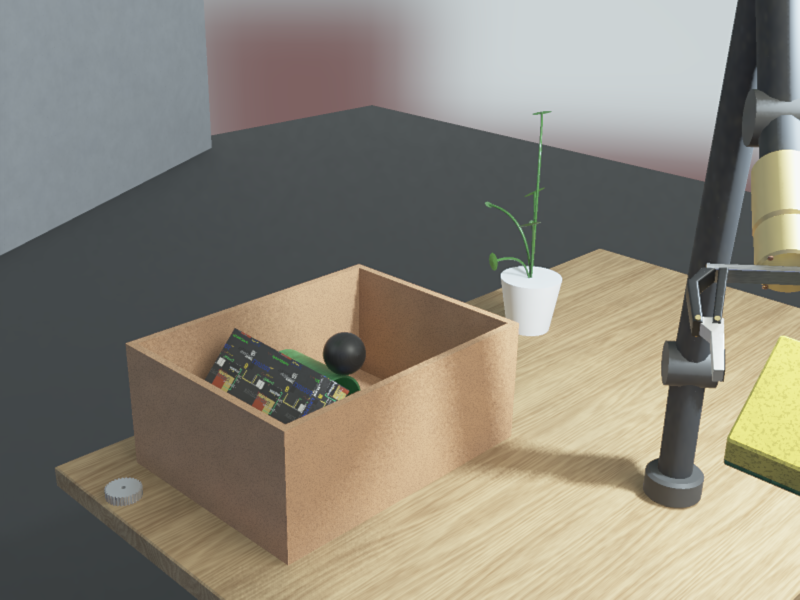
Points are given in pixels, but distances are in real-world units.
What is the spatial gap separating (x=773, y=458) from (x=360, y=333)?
88.1 cm

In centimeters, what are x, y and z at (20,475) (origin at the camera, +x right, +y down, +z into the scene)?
(-107.5, 49.7, 287.1)

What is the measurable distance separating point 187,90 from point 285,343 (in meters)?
4.806

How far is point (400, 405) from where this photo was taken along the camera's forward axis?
1189 millimetres

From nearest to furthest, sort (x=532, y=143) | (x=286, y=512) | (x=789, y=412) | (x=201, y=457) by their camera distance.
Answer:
1. (x=789, y=412)
2. (x=286, y=512)
3. (x=201, y=457)
4. (x=532, y=143)

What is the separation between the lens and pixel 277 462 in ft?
3.547

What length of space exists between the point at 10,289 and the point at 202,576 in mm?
3348

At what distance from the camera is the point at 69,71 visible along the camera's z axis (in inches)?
189.43

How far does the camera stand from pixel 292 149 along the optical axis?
6319 millimetres

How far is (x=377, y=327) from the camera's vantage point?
150.9cm

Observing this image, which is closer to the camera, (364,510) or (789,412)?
(789,412)

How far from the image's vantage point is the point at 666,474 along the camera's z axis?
1.239 meters

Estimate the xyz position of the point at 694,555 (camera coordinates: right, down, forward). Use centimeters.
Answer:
(33.5, 29.1, 115.2)

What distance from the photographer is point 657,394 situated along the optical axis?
1512 millimetres

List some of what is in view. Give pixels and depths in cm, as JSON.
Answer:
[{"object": "gear", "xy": [123, 492], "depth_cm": 122.6}]

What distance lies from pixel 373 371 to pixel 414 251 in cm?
312.1

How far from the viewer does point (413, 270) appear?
4420 mm

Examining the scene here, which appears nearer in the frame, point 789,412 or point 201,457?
point 789,412
